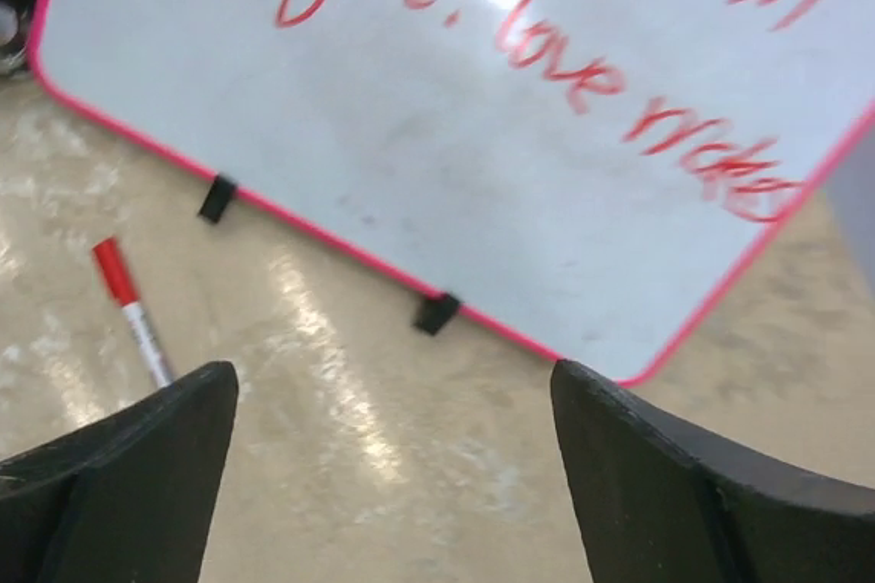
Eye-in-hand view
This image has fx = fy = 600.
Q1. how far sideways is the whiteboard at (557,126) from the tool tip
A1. Right 8.9 cm.

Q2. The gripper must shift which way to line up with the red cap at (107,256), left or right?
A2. Left.

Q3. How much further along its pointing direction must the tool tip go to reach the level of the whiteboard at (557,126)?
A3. Roughly 20.2 cm.

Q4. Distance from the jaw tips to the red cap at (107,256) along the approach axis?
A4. Roughly 16.5 cm.

